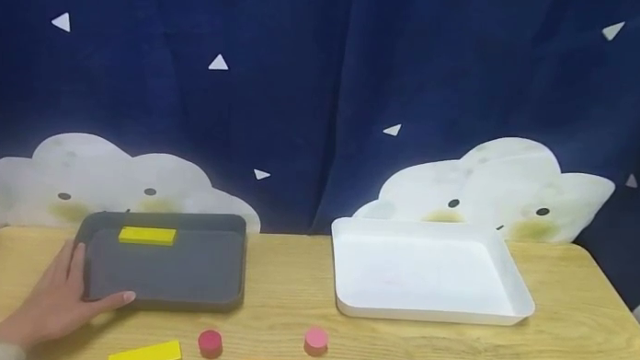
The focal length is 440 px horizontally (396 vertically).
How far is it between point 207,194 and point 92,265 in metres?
0.217

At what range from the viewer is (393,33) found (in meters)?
0.520

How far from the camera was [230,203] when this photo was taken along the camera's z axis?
696mm

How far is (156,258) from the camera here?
67.0cm

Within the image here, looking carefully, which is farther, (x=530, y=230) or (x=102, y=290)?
(x=530, y=230)

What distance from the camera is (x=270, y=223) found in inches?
28.59

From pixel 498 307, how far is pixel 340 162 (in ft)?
1.038

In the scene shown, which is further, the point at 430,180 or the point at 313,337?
the point at 430,180

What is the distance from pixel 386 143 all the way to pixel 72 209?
50.6 cm

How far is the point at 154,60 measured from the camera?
1.673 ft

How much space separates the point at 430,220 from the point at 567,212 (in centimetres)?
19.7

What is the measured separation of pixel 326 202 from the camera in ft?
2.237

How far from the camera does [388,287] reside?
0.666 meters

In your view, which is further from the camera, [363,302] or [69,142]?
[363,302]

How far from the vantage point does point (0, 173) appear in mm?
621

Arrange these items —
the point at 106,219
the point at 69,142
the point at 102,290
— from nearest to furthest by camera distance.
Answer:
the point at 69,142 → the point at 102,290 → the point at 106,219

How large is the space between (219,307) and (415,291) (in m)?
0.288

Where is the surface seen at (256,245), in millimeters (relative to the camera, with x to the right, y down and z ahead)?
(-105, 121, 720)

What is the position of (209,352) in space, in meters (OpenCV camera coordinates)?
(-0.141, 0.246, 0.546)

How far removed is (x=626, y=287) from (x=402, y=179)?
0.375 m

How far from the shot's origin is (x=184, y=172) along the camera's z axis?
2.110 feet

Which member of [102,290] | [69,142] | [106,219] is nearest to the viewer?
[69,142]

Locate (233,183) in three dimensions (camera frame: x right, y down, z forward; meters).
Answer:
(-0.134, 0.006, 0.668)
